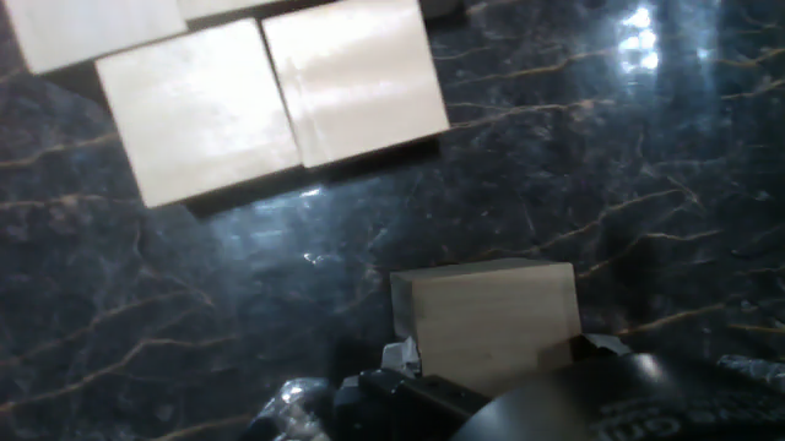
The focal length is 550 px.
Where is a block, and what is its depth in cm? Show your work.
Location: (189, 85)
Edge pixels: (120, 135), (278, 89)
Apparent span = √((278 - 120)² + (135 - 89)²) = 165 px
Physical span ≈ 6.0 cm
Depth = focal length · physical span / apparent span = 550 · 6.0 / 165 = 20.0 cm
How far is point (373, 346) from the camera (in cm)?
28.2
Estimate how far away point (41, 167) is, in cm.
25.9
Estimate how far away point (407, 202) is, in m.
0.28
